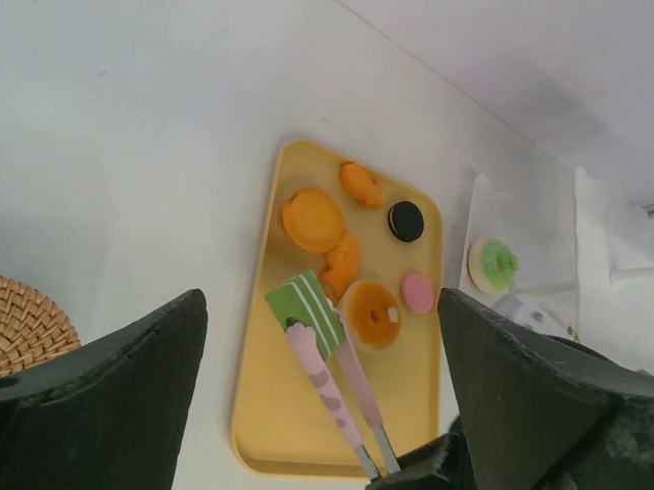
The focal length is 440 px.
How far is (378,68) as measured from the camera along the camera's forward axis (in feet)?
1.83

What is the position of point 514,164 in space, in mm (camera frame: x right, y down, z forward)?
(290, -124, 678)

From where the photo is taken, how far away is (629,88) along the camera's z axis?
595 millimetres

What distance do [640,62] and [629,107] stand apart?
0.09 m

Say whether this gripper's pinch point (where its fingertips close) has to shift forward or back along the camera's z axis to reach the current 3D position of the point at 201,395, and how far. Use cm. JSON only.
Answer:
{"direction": "forward", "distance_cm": 18.8}

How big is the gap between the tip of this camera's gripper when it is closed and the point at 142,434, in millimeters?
70

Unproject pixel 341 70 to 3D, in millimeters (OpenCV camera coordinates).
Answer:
(17, -206, 519)

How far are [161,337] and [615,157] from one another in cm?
82.9

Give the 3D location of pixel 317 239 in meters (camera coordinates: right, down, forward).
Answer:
(-0.009, -0.005, 0.405)

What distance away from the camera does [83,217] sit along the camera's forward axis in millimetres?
325

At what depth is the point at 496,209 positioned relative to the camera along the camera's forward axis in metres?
0.62

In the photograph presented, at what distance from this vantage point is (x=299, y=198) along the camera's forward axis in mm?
403

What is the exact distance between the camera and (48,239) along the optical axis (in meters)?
0.31

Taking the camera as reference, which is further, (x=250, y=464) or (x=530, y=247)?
(x=530, y=247)

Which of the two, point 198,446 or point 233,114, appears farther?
point 233,114

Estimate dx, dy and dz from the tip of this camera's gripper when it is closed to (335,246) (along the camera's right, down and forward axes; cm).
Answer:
(1.0, -1.7, 27.5)

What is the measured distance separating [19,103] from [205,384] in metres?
0.25

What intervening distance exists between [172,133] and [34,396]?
351 mm

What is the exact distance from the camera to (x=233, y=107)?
42.3 cm

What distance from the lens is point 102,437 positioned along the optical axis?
0.08 metres

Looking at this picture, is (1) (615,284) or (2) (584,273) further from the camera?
(1) (615,284)

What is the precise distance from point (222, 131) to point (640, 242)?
494mm

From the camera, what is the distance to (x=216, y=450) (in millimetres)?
332

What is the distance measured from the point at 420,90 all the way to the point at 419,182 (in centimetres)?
14.1

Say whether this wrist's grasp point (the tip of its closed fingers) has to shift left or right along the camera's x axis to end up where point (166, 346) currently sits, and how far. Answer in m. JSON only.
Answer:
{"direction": "left", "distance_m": 0.039}

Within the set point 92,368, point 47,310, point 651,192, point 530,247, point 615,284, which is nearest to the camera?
point 92,368

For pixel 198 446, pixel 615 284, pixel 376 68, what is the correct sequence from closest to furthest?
pixel 198 446 → pixel 615 284 → pixel 376 68
